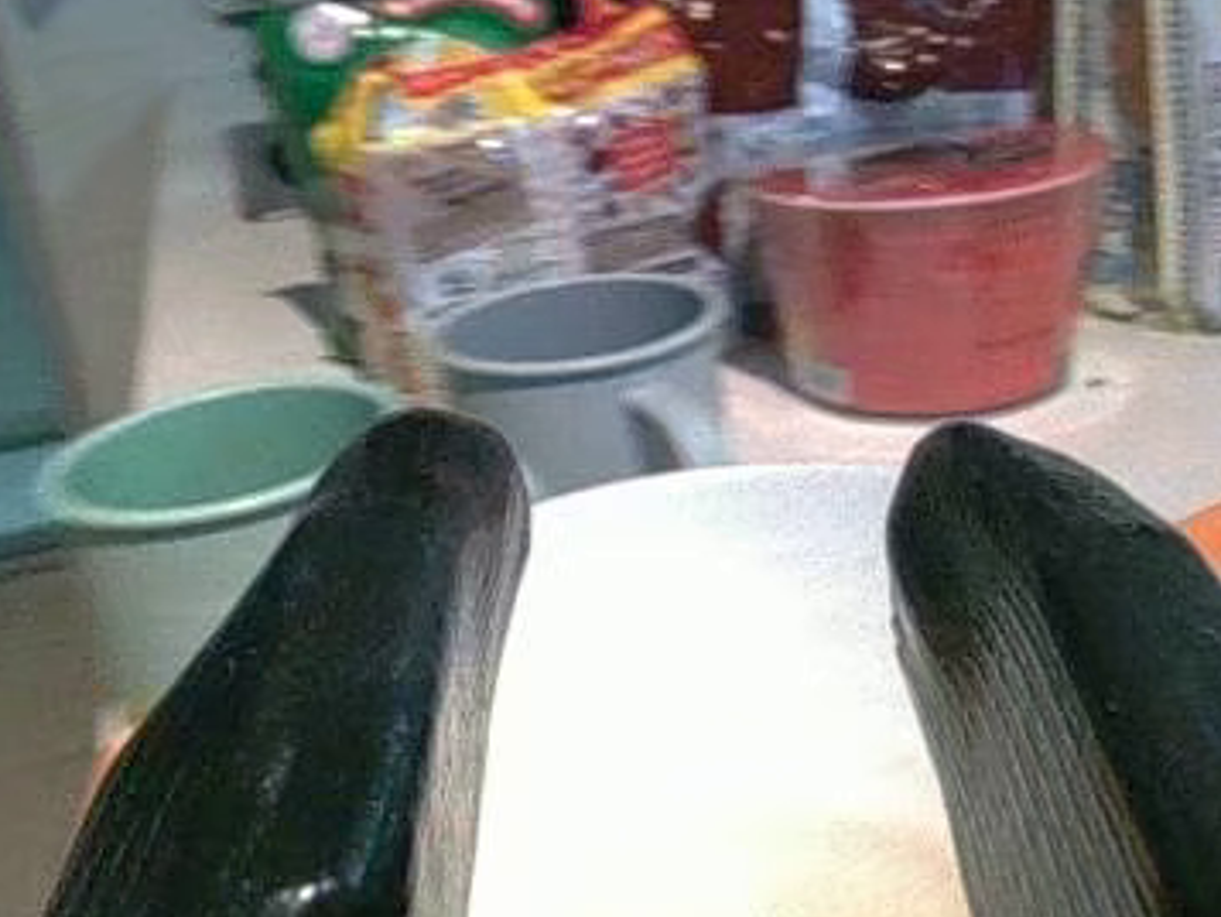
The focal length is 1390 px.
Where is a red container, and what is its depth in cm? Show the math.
Pixel: (921, 268)
Opposite edges: (777, 306), (1084, 257)
Size in pixels = √((1084 − 777)² + (306 − 257)²) = 311 px
True size ≈ 10.7 cm
Depth = focal length × true size ÷ size in pixels = 1390 × 10.7 ÷ 311 = 47.8 cm
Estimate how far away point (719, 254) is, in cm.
55.4
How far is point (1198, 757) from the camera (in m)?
0.062
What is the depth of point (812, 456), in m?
0.473
